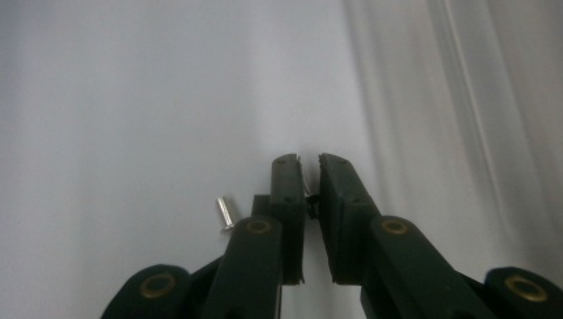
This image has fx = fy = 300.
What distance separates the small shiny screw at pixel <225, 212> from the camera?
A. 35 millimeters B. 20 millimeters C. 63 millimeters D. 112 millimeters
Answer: D
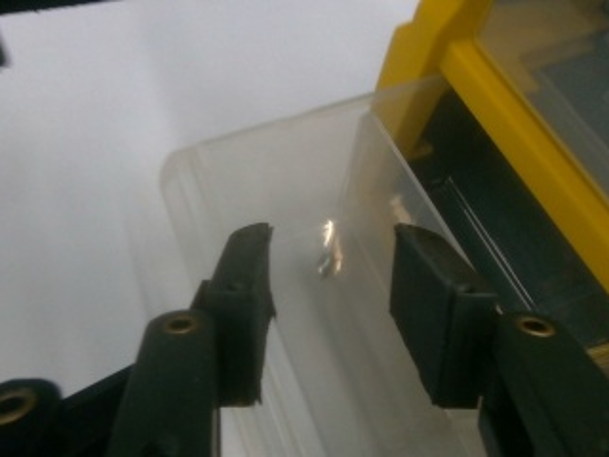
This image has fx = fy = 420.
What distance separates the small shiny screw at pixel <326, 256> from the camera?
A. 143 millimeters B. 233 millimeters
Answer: B
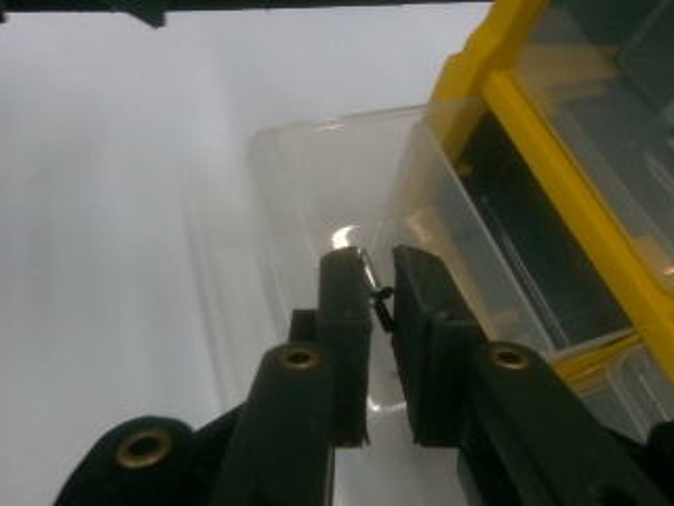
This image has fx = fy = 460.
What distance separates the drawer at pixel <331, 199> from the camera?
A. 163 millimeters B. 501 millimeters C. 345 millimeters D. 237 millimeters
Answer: D
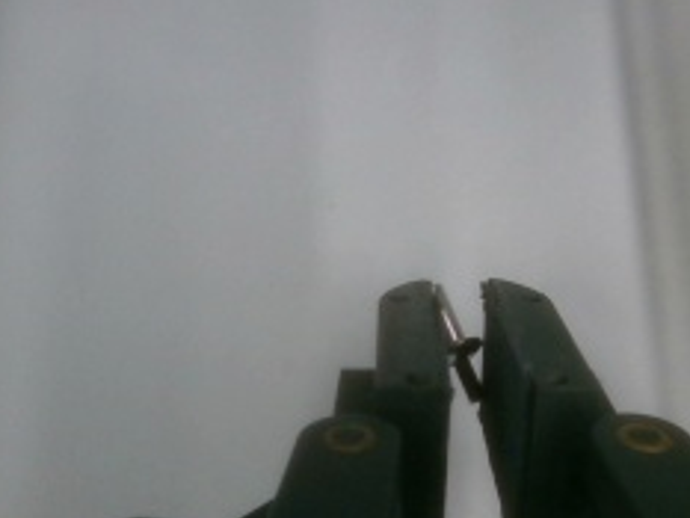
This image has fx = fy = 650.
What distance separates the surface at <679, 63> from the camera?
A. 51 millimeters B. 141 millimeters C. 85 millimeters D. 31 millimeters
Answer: B
